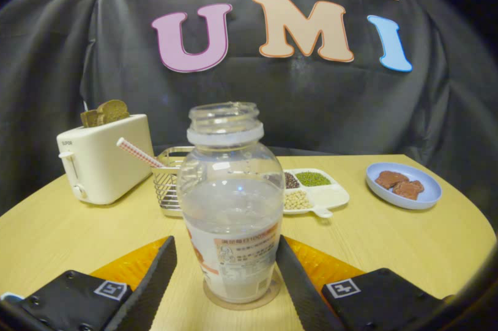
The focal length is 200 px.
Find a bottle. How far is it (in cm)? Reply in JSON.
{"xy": [230, 174], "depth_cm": 9.3}
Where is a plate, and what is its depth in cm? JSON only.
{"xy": [328, 196], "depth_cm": 32.2}
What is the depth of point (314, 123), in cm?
61.1
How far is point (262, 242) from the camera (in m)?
0.101
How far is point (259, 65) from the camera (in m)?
0.560
